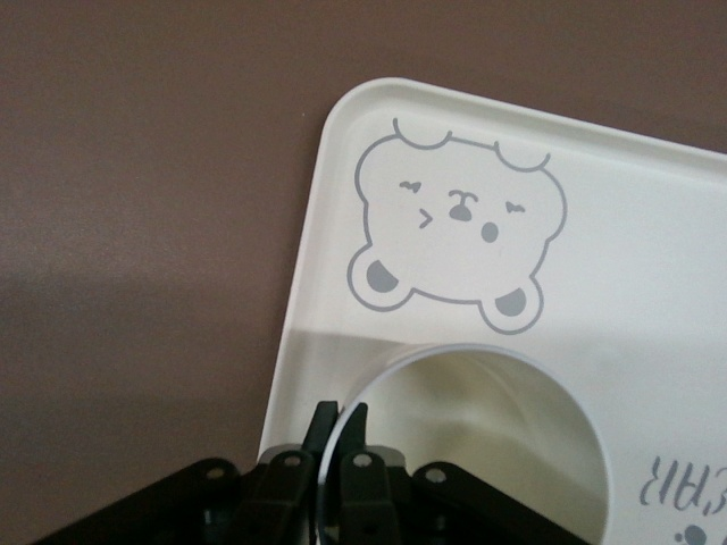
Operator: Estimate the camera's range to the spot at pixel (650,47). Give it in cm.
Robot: 22.6
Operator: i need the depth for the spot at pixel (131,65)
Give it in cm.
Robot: 20.0
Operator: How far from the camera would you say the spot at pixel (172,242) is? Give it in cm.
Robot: 19.7
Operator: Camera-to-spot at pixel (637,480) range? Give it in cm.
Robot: 21.0
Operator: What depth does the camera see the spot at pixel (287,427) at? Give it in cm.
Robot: 19.1
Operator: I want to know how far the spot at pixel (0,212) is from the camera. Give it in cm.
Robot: 19.1
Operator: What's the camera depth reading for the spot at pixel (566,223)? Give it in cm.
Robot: 21.4
